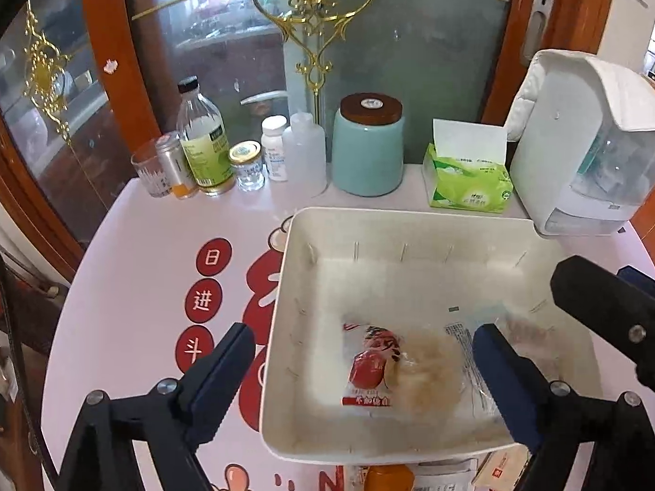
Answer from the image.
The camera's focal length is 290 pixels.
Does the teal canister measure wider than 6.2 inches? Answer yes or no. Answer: No.
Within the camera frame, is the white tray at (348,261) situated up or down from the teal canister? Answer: down
